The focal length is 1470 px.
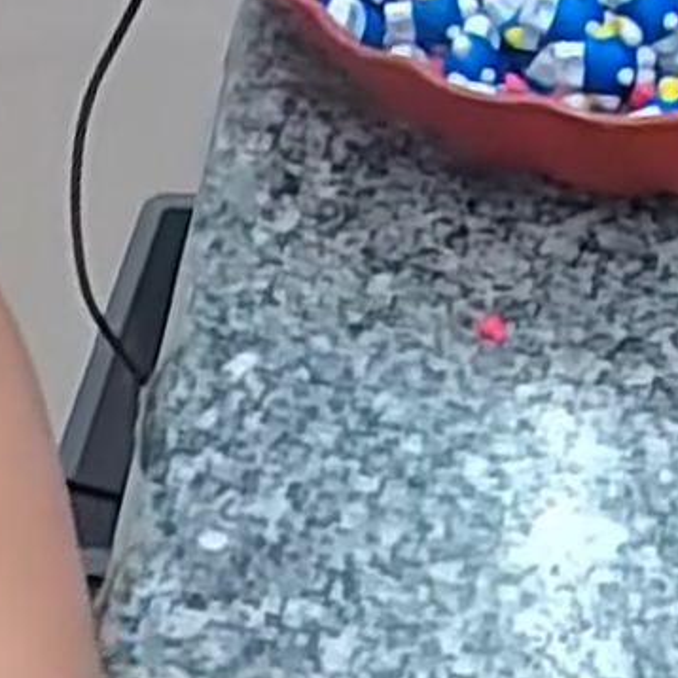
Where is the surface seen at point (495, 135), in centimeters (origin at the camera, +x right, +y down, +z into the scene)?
(3.5, -4.6, 33.0)

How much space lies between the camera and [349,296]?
13.71 inches

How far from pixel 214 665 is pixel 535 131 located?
130 mm

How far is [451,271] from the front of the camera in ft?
1.145

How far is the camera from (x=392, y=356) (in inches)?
13.16

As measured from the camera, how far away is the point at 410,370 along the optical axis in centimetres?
33.0

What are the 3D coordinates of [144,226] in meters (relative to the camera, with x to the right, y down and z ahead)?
(-0.165, -0.096, 1.282)

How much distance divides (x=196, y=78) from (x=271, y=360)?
48.08 inches

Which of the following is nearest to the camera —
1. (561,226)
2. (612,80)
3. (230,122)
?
(612,80)

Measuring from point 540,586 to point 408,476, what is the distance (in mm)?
39

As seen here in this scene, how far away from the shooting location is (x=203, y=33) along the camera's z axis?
1.458m

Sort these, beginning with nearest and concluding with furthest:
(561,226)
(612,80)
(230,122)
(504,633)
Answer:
(504,633)
(612,80)
(561,226)
(230,122)

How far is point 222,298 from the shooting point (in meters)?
0.353

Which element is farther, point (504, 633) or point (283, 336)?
point (283, 336)

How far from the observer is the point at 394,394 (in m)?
0.327

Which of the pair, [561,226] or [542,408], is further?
[561,226]

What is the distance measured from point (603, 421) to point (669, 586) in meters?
0.042

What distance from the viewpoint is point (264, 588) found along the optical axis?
0.300 m

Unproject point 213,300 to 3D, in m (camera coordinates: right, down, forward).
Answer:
(-0.030, -0.009, 0.353)

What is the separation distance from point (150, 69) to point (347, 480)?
50.64 inches

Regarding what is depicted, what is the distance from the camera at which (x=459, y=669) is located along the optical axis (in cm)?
28.1

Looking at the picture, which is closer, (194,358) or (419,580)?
(419,580)

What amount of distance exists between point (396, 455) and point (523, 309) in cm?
5.0
